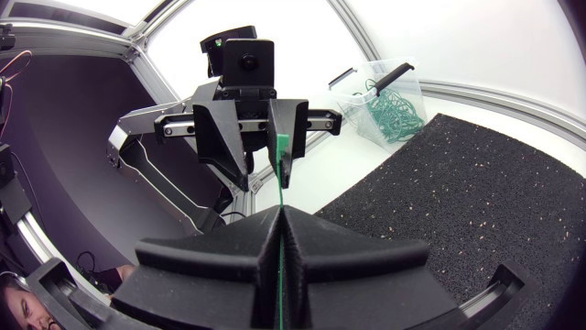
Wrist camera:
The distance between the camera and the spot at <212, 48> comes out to 213 mm.
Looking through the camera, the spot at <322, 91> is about 760 mm away.
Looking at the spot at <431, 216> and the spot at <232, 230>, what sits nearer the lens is the spot at <232, 230>.
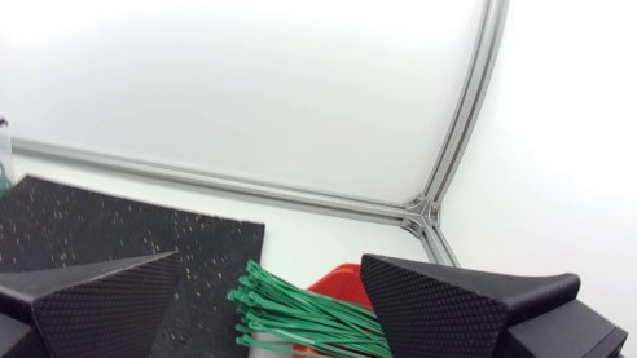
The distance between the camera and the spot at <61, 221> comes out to 379 mm.
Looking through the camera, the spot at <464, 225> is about 551 mm away.
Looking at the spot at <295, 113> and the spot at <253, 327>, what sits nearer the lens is the spot at <253, 327>.
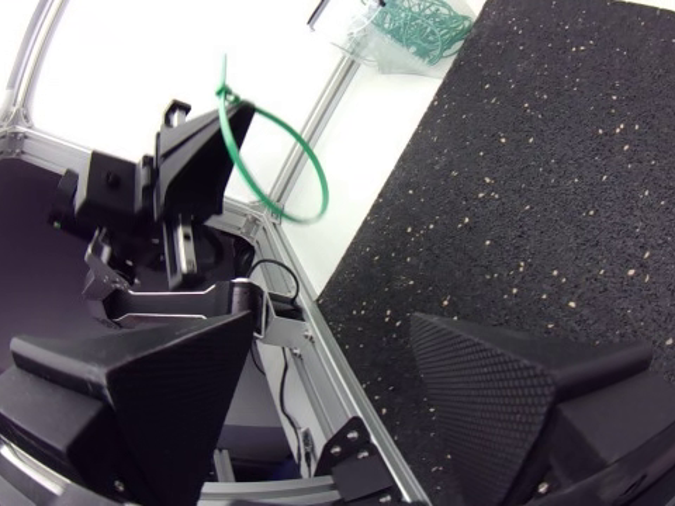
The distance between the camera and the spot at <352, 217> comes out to 528 mm.
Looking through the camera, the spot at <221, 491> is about 200 mm away.
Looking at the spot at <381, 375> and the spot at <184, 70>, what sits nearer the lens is the spot at <381, 375>.
